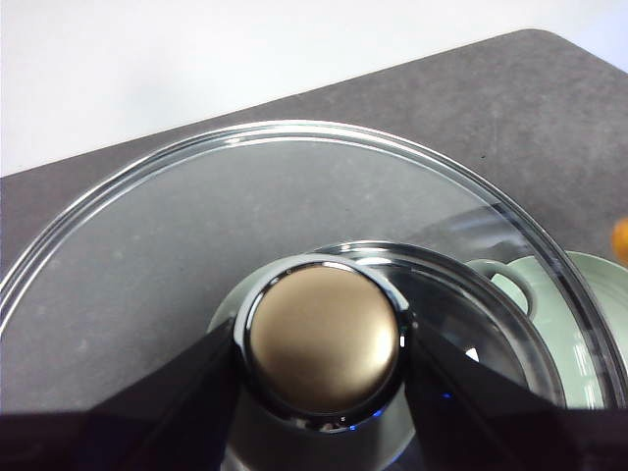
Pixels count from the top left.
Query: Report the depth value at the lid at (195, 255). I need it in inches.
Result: 21.0
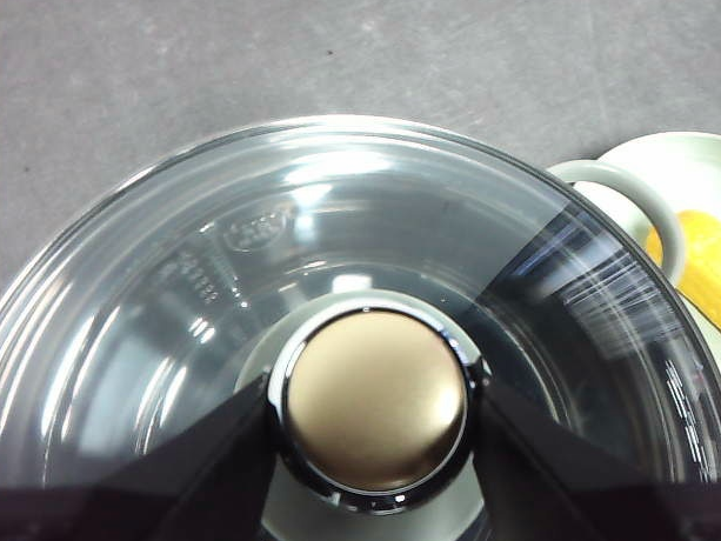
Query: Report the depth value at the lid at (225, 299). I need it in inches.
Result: 8.7
